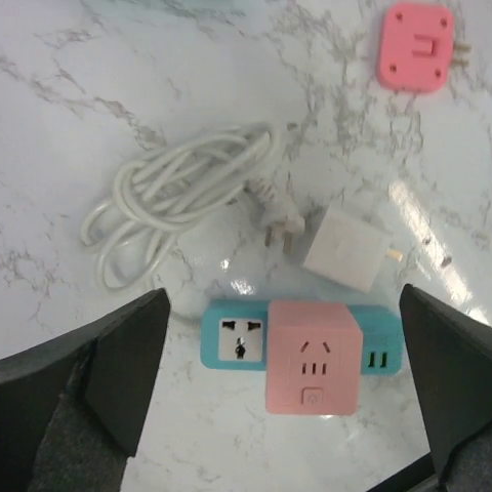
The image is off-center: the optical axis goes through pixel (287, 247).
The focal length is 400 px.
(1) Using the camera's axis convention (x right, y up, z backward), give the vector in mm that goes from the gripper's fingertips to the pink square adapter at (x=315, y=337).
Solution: [19, -37, -99]
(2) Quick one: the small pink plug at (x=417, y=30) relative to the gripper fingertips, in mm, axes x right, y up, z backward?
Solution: [103, 188, -162]
